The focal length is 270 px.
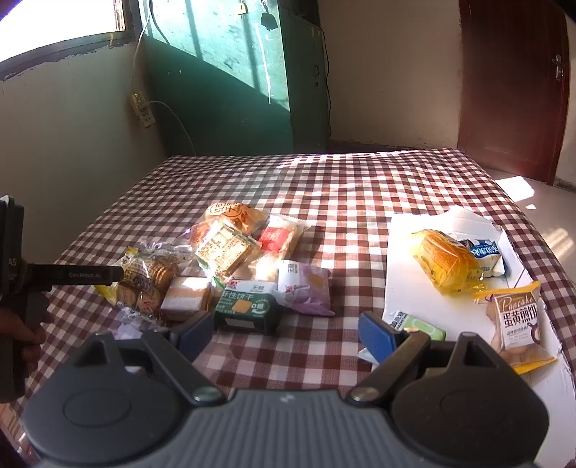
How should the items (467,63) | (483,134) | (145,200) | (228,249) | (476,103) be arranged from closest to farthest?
(228,249) → (145,200) → (467,63) → (476,103) → (483,134)

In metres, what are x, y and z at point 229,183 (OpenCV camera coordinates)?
(-0.118, -0.138, 0.520)

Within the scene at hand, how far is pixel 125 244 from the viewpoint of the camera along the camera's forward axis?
387 millimetres

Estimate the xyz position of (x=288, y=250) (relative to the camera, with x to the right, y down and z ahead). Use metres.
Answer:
(0.001, -0.002, 0.316)

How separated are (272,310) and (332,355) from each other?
0.225 feet

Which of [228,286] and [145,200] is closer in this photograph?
[228,286]

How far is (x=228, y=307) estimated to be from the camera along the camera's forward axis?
0.248m

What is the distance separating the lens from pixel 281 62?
27.62 inches

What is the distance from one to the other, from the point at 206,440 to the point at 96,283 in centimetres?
25.8

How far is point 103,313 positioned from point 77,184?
649 millimetres

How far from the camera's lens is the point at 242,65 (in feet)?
2.415

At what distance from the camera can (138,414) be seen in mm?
44

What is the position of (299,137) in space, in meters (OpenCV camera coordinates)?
(0.043, -0.429, 0.941)

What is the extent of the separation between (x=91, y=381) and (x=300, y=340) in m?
0.204

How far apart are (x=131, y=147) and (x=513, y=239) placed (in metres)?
1.158

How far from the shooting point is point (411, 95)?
4.188 feet

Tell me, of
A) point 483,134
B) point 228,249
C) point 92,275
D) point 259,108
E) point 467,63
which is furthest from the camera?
point 483,134

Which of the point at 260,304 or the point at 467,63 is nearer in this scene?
the point at 260,304

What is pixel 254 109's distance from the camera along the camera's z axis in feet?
2.762

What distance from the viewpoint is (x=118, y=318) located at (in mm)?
274

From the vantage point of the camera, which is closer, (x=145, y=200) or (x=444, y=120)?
(x=145, y=200)

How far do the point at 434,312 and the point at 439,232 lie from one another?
9.2cm

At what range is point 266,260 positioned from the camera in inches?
11.63
